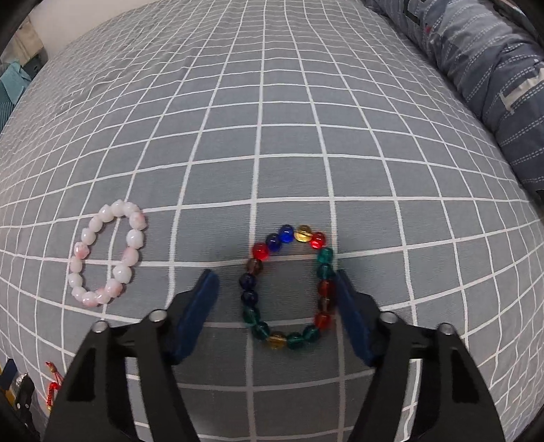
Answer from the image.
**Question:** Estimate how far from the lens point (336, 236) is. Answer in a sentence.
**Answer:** Point (336, 236) sits about 124 mm away.

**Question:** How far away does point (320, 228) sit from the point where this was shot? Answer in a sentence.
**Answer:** It's about 126 mm away.

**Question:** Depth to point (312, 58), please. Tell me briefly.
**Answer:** Somewhere near 231 mm.

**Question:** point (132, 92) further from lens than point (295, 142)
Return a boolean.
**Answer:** true

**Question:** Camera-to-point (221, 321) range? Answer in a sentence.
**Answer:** It's about 103 mm away.

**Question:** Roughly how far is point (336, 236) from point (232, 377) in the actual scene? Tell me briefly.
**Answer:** Approximately 100 mm.

